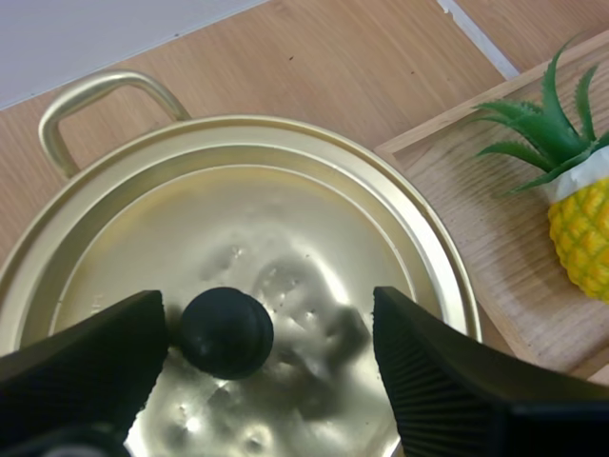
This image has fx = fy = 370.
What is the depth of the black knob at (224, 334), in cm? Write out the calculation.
True span ≈ 2.4 cm
Opposite edges: (207, 371), (245, 294)
Span in pixels = sqrt((245 - 207)^2 + (371 - 294)^2) = 86 px
Depth = focal length * true span / span in pixels = 370 * 2.4 / 86 = 10.3 cm
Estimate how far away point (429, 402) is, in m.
0.074
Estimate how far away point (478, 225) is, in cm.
21.3
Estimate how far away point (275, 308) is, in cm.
12.6
